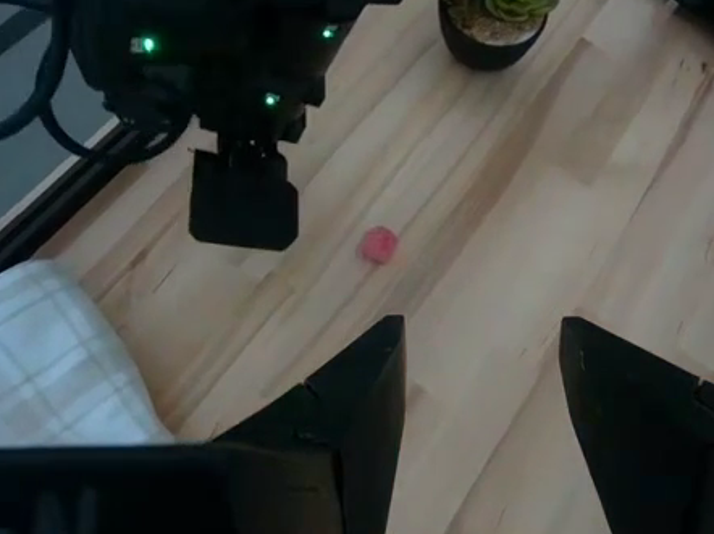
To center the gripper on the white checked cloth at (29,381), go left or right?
left
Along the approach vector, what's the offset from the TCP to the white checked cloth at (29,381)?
~7.4 inches
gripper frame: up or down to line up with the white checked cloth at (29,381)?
down
